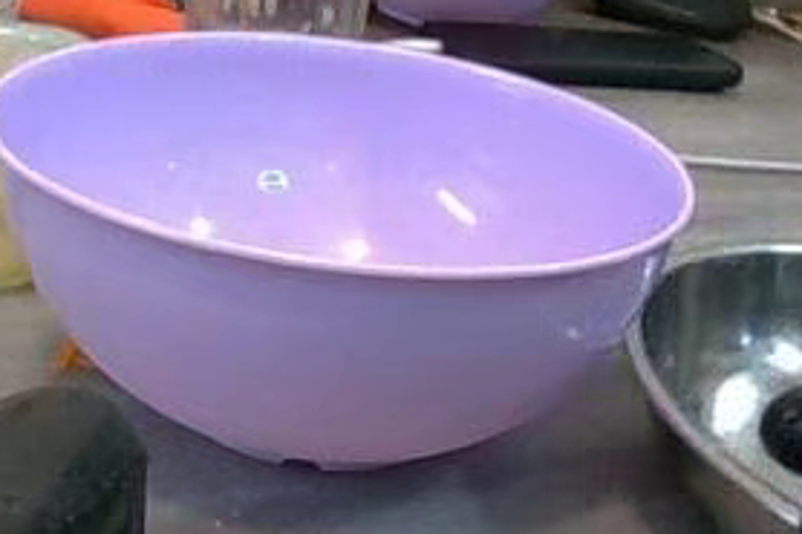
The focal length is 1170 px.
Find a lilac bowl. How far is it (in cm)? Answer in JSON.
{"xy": [238, 255], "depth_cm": 17.4}
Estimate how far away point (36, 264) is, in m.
0.210
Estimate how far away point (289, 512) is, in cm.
22.2
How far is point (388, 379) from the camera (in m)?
0.190
